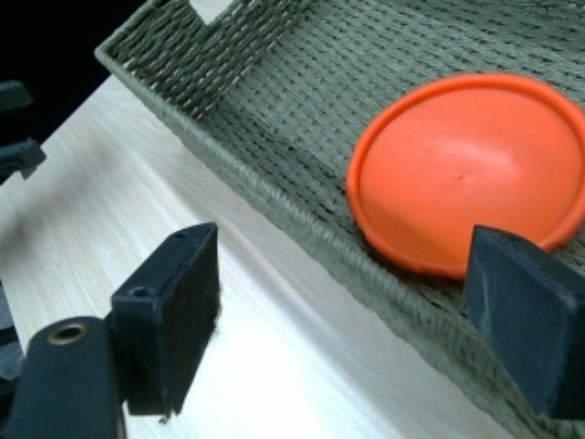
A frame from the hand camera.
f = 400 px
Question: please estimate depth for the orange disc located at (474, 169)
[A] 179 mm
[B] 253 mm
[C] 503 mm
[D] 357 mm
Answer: B

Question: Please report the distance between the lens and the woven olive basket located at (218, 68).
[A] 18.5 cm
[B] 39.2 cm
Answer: B

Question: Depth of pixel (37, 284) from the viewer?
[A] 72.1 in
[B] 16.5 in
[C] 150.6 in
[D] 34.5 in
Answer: B

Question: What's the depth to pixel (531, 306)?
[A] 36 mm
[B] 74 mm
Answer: B

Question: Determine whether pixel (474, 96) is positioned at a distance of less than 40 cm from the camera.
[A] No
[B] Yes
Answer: B

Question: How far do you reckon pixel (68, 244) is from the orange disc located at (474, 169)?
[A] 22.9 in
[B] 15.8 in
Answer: B

